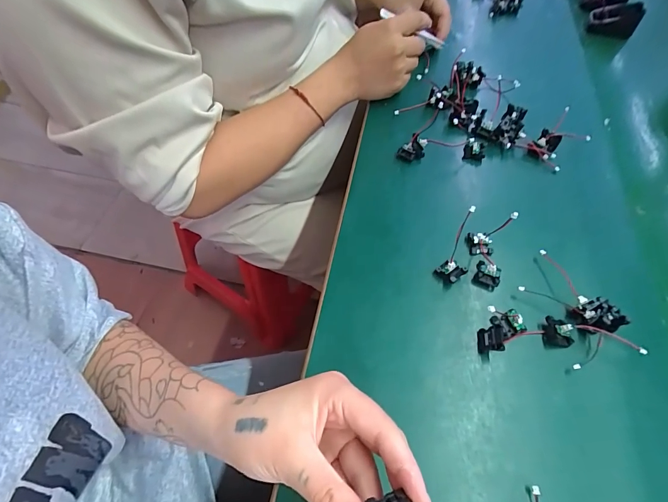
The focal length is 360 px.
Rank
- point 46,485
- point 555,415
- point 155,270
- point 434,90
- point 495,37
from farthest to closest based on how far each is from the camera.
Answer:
point 155,270 → point 495,37 → point 434,90 → point 555,415 → point 46,485

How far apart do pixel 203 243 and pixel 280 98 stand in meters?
0.834

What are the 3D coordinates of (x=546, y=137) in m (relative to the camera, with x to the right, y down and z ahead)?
(0.244, -0.130, 0.417)

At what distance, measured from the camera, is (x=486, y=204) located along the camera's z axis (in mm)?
389

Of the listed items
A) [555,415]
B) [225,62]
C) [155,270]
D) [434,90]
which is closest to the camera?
[555,415]

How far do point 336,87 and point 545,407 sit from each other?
1.272 ft

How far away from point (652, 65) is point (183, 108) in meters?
0.700

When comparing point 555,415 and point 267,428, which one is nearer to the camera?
point 267,428

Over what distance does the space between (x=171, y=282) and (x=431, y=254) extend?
3.446ft

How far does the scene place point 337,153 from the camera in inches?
20.60

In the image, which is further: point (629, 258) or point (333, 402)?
point (629, 258)

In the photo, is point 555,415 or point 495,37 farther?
point 495,37

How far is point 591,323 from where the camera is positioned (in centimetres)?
30.0

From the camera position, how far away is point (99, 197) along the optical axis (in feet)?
4.862

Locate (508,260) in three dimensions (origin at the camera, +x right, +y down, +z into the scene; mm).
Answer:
(165, 9, 346)

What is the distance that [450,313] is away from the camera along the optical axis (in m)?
0.322

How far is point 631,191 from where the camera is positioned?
0.404m

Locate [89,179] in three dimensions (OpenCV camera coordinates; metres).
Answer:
(-0.990, -0.289, 1.473)

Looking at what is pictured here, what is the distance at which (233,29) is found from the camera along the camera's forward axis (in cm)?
36.1

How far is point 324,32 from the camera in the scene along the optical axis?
48.0cm

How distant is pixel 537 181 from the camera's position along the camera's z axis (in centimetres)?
40.8

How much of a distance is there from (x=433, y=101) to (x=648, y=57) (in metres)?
0.394
